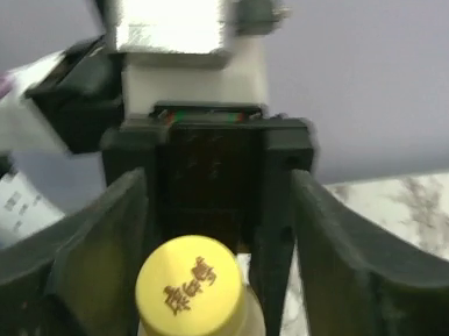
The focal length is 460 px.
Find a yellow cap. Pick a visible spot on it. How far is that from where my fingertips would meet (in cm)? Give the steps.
Where the fingertips would meet: at (218, 181), depth ≈ 14.9 cm
Yellow cap: at (190, 280), depth ≈ 11.2 cm
Forward = object depth − fingertip depth = 11.2 − 14.9 = -3.7 cm
Right of the fingertips ≈ -0.6 cm
Down from the fingertips ≈ 2.0 cm
Total distance = √(forward² + right² + down²) = √((-3.7)² + (-0.6)² + 2.0²) = 4.2 cm
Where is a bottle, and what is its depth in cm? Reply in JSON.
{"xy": [202, 334], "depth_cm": 10.5}
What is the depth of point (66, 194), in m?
0.84
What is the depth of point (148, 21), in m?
0.15
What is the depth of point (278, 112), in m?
0.74
